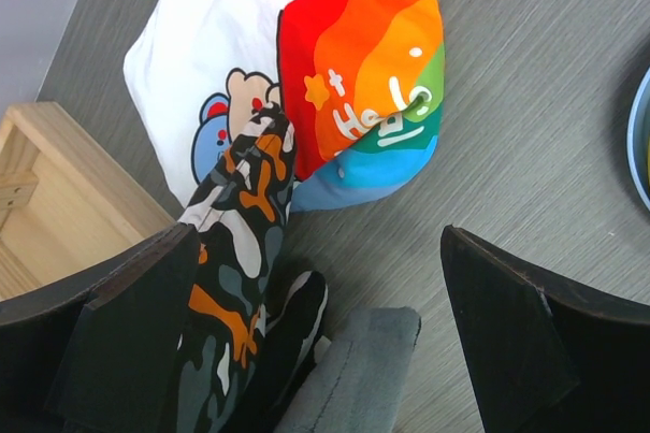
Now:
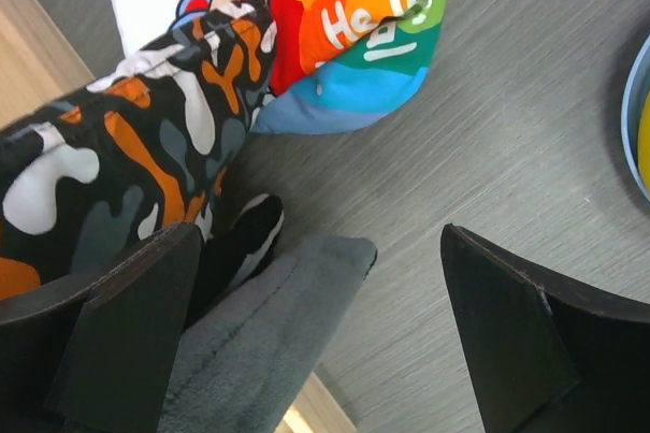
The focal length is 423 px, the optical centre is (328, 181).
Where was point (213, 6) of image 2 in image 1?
[233, 115]
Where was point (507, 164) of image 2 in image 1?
[528, 211]
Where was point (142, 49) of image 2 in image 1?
[190, 204]
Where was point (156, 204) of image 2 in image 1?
[227, 343]
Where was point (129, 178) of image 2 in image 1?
[204, 333]
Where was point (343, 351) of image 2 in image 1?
[403, 400]
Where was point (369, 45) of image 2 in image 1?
[380, 134]
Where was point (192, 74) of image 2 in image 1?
[234, 210]
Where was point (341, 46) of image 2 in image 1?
[355, 138]
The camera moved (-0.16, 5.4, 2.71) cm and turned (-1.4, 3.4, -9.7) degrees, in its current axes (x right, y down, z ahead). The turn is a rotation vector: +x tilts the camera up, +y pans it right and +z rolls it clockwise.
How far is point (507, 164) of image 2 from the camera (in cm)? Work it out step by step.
Match in image 1: (528, 211)
Lens distortion: small
Without the rotation = (528, 211) rotated by (1.4, -3.4, 9.7) degrees = (491, 230)
Disparity in y = 230 - 164 = 66 px
Pixels from centre = 230 - 181 = 49 px
Depth = (focal length * move down - pixels from centre * move ahead) / disparity = (423 * 5.4 - 49 * 2.71) / 66 = (2284.2 - 132.79) / 66 = 2151.41 / 66 = 32.6 cm
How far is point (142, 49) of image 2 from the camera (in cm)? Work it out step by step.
Match in image 1: (190, 204)
Lens distortion: small
Without the rotation = (190, 204) rotated by (1.4, -3.4, 9.7) degrees = (161, 168)
Disparity in y = 168 - 49 = 119 px
Pixels from centre = 168 - 181 = -13 px
Depth = (focal length * move down - pixels from centre * move ahead) / disparity = (423 * 5.4 - (-13) * 2.71) / 119 = (2284.2 - (-35.23)) / 119 = 2319.43 / 119 = 19.5 cm
